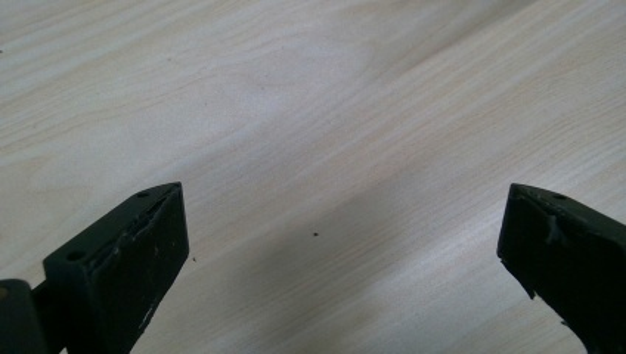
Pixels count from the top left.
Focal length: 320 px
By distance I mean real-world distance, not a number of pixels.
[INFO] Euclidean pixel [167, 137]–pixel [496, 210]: 14.6 cm
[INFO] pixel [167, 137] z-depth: 13.8 cm
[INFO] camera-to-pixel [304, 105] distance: 14.2 cm
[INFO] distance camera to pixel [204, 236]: 13.2 cm
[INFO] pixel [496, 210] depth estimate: 13.7 cm
